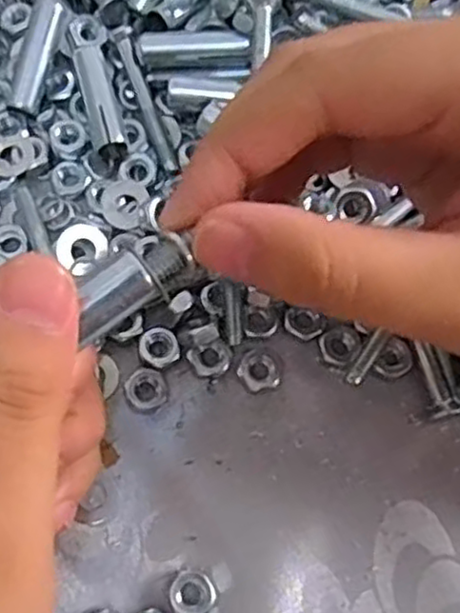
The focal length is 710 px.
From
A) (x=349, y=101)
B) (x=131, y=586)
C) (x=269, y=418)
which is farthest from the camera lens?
(x=269, y=418)

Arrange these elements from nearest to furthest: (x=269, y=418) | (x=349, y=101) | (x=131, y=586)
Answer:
(x=349, y=101), (x=131, y=586), (x=269, y=418)

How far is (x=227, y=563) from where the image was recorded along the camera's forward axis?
209mm

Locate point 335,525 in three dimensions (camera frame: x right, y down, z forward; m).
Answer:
(0.031, 0.066, 0.217)

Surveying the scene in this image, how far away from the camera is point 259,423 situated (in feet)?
0.742

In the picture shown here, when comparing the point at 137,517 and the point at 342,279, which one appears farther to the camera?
the point at 137,517

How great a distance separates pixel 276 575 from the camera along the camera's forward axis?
20.9 centimetres

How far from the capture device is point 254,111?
14.4 centimetres

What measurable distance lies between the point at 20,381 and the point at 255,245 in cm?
5.2

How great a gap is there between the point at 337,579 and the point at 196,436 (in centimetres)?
5.9

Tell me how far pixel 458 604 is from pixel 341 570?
1.35 inches

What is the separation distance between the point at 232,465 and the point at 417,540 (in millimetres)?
59

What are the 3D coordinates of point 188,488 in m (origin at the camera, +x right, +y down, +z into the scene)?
(-0.013, 0.056, 0.216)

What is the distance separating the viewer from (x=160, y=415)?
22.3 centimetres

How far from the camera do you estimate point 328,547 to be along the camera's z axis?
8.44 inches

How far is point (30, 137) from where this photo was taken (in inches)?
9.71

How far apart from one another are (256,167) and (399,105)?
0.029 meters

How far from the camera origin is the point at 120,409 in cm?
22.2

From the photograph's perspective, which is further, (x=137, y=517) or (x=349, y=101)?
(x=137, y=517)

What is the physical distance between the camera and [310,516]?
0.711 ft

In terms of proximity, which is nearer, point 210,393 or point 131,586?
point 131,586

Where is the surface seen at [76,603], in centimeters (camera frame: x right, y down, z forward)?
(-4.4, 8.6, 20.1)
